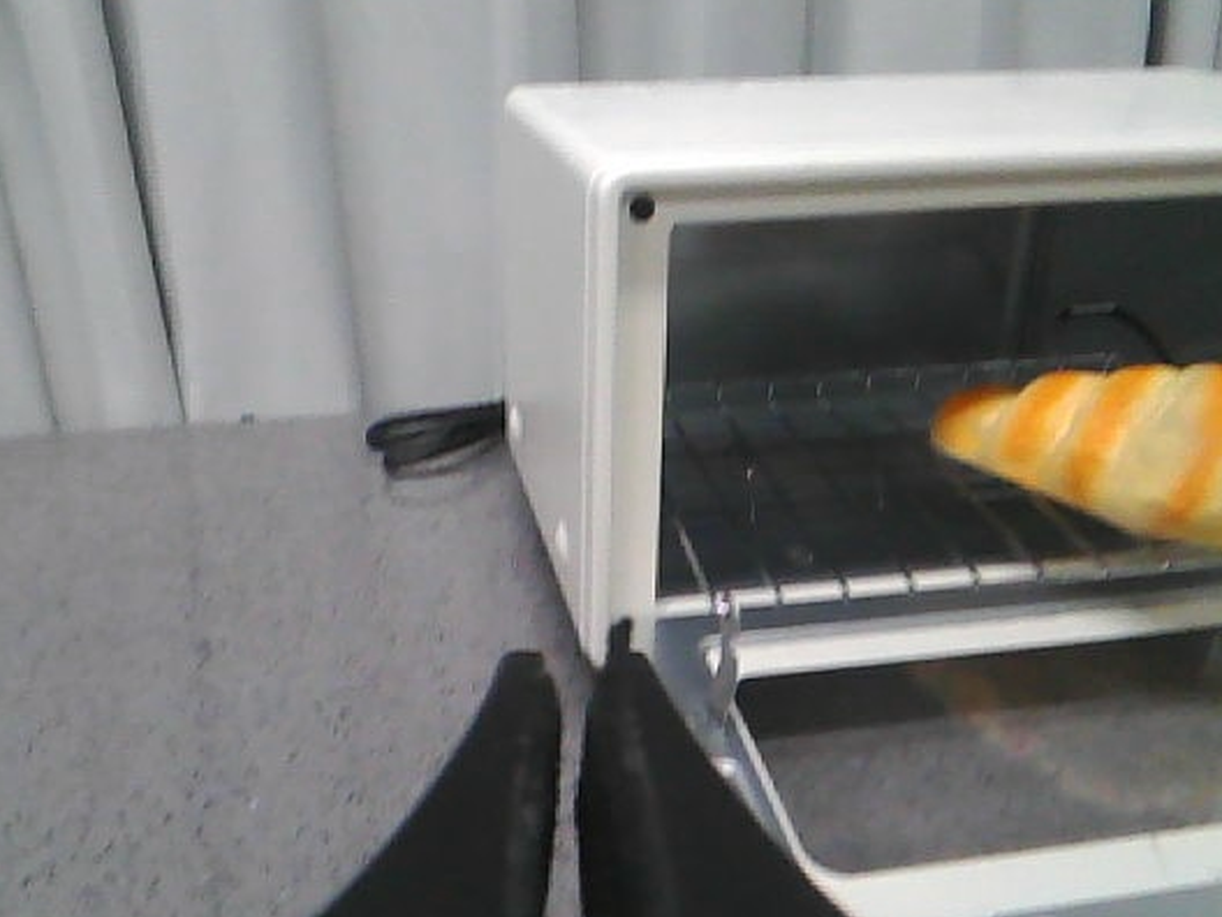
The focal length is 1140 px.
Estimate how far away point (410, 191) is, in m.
0.687
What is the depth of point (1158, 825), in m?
0.374
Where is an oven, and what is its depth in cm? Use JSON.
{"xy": [1019, 723], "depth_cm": 42.3}
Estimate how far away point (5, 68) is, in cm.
61.6
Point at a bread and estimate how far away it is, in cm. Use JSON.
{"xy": [1183, 455], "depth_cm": 38.1}
